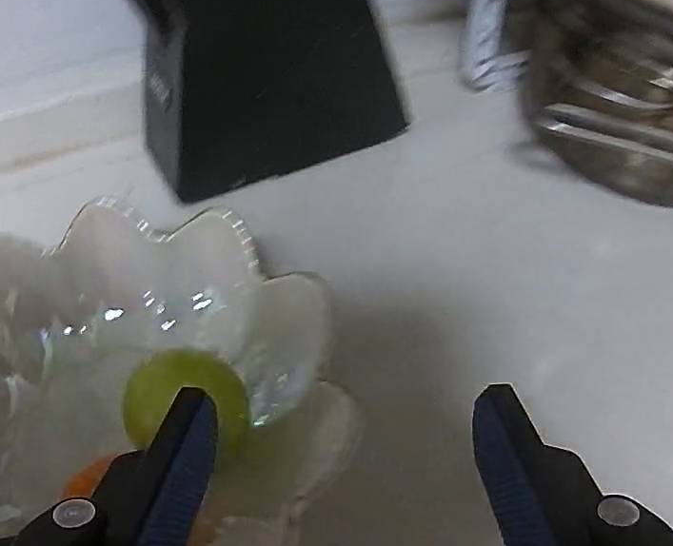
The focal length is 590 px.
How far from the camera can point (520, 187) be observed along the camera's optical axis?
0.377 m

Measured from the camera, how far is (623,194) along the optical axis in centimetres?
37.1

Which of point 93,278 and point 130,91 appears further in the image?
point 130,91

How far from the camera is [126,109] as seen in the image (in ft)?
1.301

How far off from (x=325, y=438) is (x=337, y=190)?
0.683ft

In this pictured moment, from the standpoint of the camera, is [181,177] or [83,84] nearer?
[181,177]

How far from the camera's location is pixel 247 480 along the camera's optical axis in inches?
7.94

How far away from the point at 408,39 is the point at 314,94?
6.43 inches

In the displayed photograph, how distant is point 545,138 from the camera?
0.399 m

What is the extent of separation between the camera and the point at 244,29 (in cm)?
29.0

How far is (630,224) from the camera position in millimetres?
354

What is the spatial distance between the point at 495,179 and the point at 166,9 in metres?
0.237

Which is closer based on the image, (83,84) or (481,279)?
(481,279)

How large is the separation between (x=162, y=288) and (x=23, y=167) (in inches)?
8.39

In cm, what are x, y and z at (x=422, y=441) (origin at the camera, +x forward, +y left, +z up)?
(25.2, -3.8, -7.5)

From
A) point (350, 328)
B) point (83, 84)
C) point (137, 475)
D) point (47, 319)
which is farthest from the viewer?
point (83, 84)

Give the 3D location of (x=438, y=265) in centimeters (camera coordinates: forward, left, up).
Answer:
(32.7, -5.7, 0.4)

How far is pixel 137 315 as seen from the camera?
0.268 m

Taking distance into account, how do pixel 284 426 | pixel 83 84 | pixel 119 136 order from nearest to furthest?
1. pixel 284 426
2. pixel 83 84
3. pixel 119 136

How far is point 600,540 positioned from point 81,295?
251mm

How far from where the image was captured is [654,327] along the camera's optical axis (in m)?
0.295

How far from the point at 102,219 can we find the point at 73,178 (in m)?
0.148

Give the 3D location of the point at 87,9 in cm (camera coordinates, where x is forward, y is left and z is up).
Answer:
(34.5, 17.1, 17.7)
